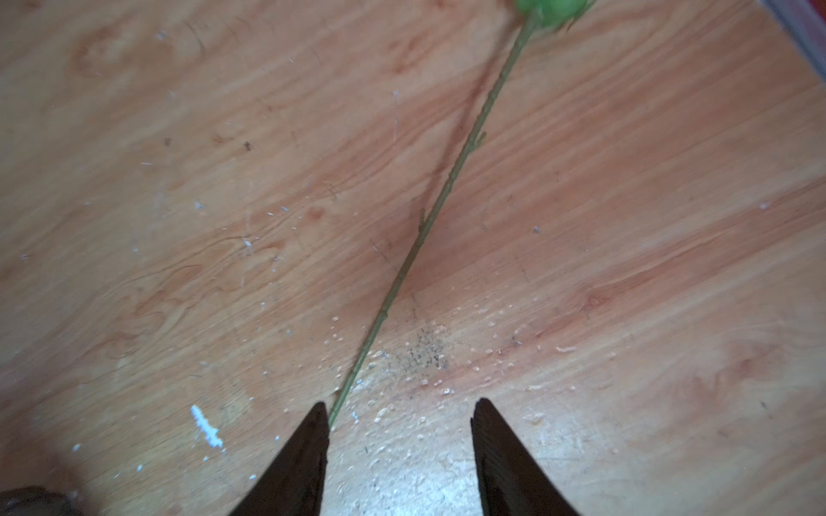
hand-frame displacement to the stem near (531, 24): Right by 76mm / up by 121mm / forward by 138mm
